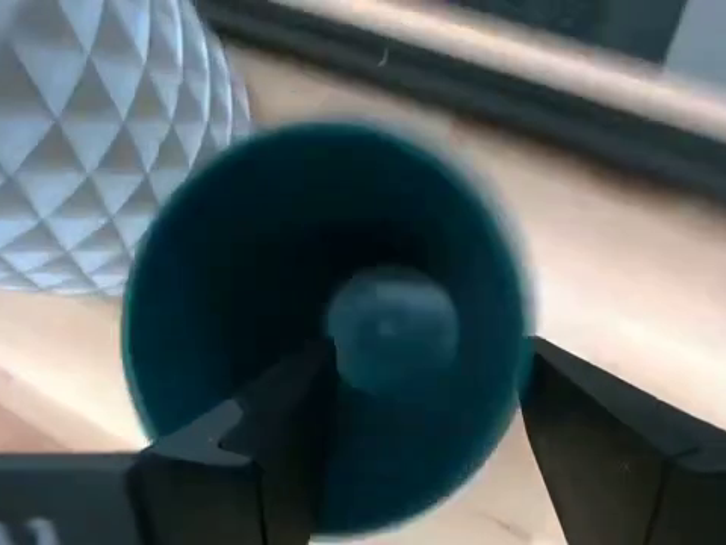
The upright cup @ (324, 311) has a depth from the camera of 161 mm.
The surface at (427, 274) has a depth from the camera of 158 mm.
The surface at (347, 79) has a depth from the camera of 213 mm.
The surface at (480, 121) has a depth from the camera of 199 mm.
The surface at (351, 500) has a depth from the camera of 96 mm.
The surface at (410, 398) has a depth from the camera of 151 mm.
